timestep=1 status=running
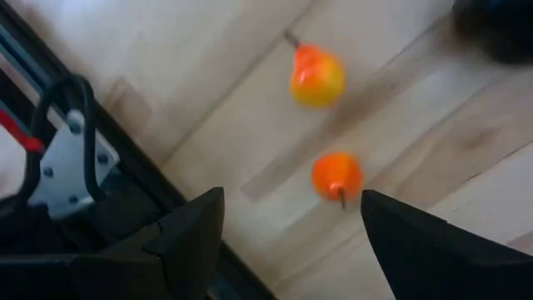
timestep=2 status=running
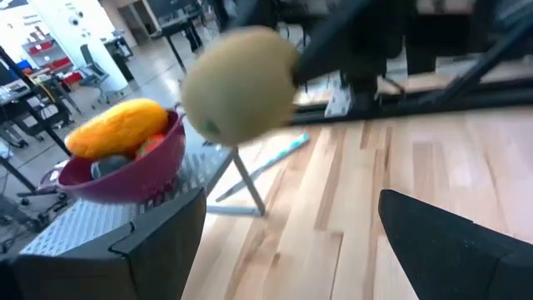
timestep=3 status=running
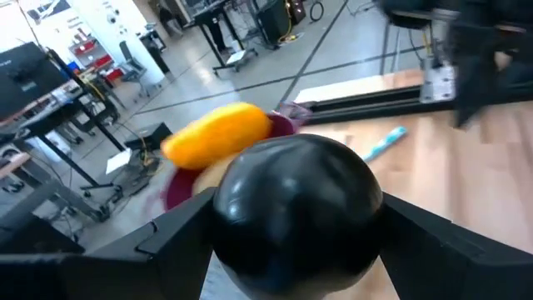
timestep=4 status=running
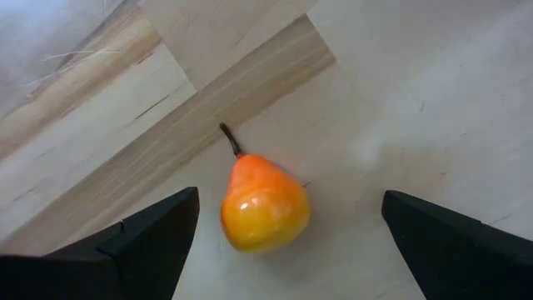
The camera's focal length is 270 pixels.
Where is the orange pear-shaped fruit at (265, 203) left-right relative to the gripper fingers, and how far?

Left by 1.1 centimeters

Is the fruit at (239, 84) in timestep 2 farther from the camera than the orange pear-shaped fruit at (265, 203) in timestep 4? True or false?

True

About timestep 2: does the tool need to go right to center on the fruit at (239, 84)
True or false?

False

